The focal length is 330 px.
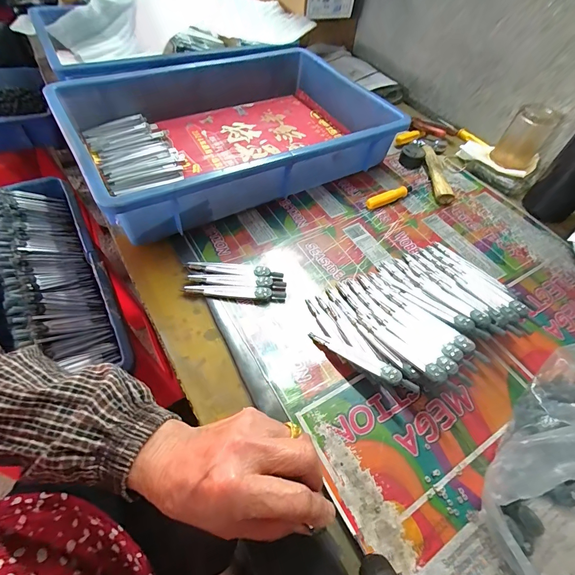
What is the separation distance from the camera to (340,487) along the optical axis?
0.258 metres

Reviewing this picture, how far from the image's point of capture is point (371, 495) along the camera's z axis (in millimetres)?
258

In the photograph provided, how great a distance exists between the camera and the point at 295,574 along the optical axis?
8.78 inches

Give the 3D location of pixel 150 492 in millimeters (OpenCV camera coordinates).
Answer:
(-90, 134, 213)

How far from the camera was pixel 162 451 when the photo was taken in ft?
0.748

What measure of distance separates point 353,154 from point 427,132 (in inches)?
8.77

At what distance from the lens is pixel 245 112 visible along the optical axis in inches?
22.95

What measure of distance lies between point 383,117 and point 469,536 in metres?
0.515

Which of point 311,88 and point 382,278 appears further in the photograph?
point 311,88

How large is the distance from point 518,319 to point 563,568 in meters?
0.197

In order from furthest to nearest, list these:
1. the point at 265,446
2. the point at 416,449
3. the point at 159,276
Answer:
1. the point at 159,276
2. the point at 416,449
3. the point at 265,446

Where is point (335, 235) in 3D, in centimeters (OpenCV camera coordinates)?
(6.4, -7.0, 43.3)

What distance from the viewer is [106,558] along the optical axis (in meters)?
0.291

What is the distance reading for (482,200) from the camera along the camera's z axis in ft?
1.643

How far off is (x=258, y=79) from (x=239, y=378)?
1.752ft

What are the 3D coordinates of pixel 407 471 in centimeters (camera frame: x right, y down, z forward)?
(10.0, 15.4, 27.2)

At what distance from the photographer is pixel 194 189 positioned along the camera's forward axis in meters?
0.344

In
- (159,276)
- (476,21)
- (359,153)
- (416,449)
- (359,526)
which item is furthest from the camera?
(476,21)

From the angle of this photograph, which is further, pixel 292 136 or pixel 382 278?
pixel 292 136

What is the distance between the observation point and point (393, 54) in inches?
26.19

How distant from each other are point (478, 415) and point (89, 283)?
550 millimetres

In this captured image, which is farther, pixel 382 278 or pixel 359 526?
pixel 382 278

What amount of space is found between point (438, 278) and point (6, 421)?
413 mm
